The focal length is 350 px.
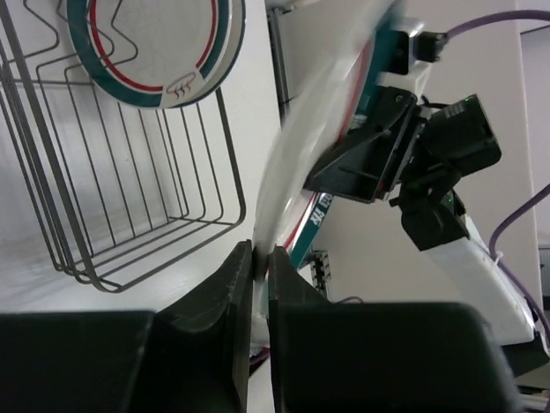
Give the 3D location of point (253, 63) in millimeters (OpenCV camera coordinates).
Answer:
(-49, -326, 783)

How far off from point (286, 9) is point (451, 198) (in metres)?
0.91

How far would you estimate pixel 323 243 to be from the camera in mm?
1091

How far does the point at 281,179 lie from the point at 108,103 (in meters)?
0.38

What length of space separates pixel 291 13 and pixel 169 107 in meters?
0.83

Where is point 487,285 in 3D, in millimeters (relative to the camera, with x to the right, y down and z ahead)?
(263, 97, 421)

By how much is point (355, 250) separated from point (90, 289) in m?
0.79

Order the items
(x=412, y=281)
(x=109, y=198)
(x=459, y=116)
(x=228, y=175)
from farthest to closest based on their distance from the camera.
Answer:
(x=412, y=281) > (x=228, y=175) > (x=109, y=198) > (x=459, y=116)

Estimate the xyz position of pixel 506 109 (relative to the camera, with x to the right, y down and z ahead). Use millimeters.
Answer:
(552, -230, 811)

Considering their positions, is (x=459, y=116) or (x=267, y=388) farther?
(x=267, y=388)

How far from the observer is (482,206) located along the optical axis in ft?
2.85

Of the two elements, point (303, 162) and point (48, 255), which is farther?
point (48, 255)

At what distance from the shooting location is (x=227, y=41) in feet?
1.24

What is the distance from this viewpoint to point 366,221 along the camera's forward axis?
101.0 cm

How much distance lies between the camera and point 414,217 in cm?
38.7

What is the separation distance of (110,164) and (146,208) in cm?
7.8

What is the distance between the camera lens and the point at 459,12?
0.84 meters

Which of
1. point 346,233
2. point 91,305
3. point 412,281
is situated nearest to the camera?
point 91,305

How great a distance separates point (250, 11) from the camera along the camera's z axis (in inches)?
31.11

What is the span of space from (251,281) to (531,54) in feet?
4.83

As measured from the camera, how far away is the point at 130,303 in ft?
1.47

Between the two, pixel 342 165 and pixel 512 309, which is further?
pixel 512 309

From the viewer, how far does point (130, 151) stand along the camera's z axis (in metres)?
0.47
